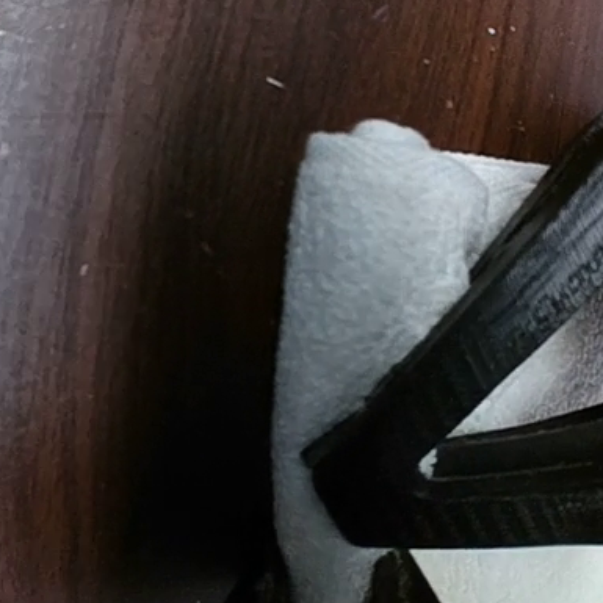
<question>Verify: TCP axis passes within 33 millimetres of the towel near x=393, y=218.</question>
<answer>Nope.</answer>
